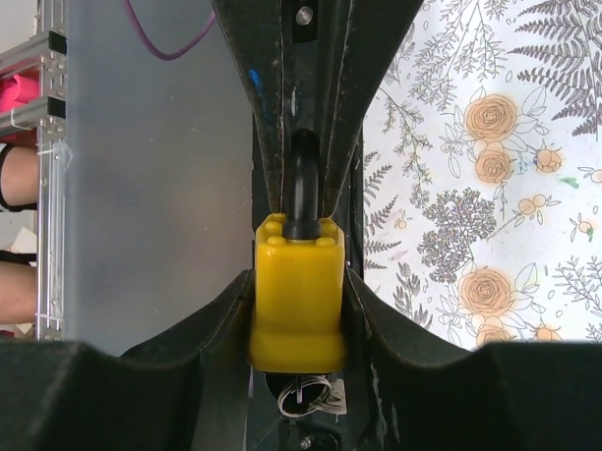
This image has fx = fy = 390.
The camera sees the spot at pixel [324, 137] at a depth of 100 millimetres.
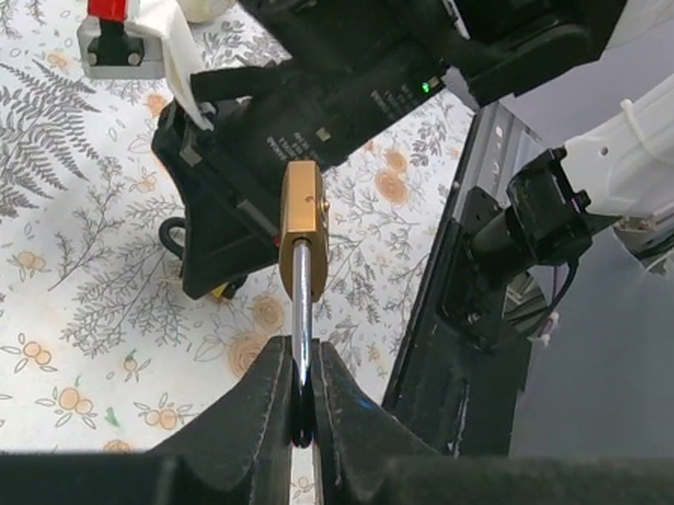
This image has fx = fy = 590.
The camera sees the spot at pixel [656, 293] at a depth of 816 millimetres.
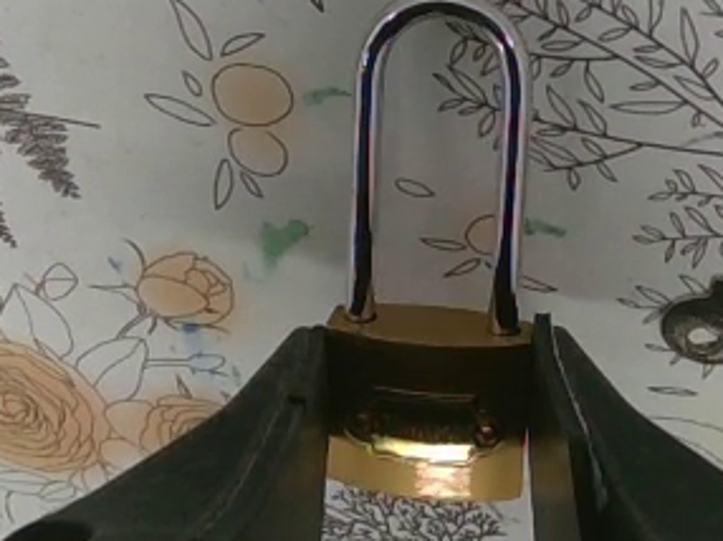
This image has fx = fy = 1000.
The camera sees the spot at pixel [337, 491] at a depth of 98 millimetres.
